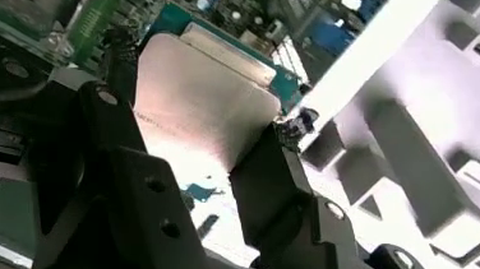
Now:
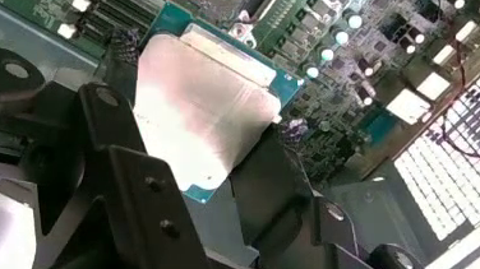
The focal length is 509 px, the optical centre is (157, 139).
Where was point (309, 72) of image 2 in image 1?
hidden
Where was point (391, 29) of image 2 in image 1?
hidden
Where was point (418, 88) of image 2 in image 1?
hidden
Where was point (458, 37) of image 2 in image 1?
hidden
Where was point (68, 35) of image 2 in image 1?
out of view
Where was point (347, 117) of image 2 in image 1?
hidden
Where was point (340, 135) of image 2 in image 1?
hidden
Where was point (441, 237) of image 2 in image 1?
hidden
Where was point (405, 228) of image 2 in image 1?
hidden
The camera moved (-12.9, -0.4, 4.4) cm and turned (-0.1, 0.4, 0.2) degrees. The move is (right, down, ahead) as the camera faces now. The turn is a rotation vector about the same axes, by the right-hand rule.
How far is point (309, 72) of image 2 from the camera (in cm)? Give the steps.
In image 1: hidden, so can't triangulate
Depth by eye ≈ 33.1 cm
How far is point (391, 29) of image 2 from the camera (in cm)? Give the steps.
In image 1: hidden, so can't triangulate
Depth by eye ≈ 32.1 cm
